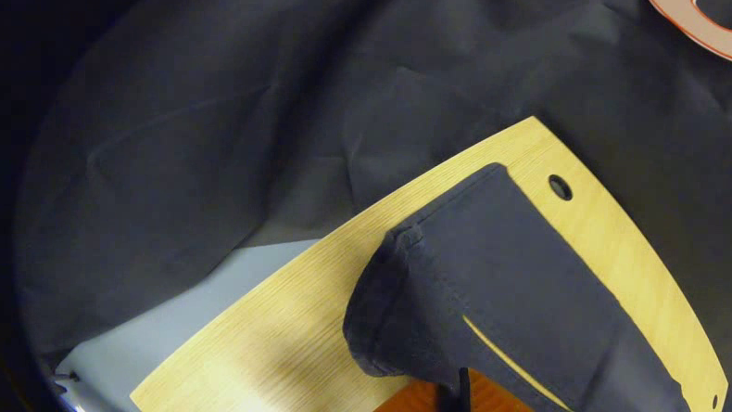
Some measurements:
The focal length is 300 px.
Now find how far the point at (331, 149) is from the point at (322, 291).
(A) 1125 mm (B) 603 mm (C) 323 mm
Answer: (B) 603 mm
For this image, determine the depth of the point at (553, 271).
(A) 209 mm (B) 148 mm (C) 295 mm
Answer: (C) 295 mm
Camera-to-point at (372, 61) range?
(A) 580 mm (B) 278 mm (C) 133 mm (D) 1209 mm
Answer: (A) 580 mm
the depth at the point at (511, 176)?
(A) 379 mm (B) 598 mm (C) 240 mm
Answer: (A) 379 mm
